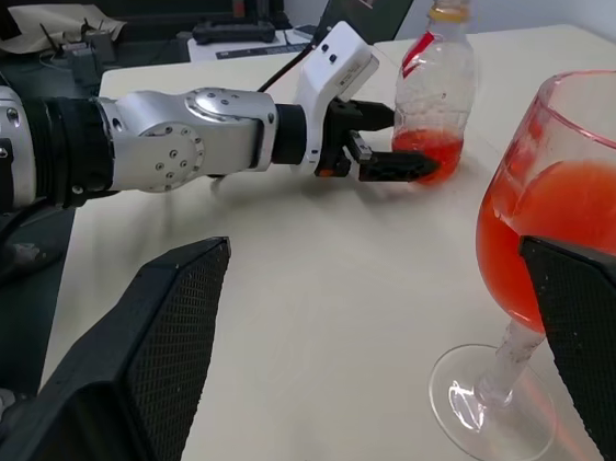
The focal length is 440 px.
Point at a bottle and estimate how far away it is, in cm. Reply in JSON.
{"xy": [436, 88], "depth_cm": 34.8}
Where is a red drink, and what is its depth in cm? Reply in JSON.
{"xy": [586, 203], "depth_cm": 14.0}
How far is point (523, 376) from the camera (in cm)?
26.0
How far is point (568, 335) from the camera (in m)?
0.084
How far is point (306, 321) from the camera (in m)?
0.289
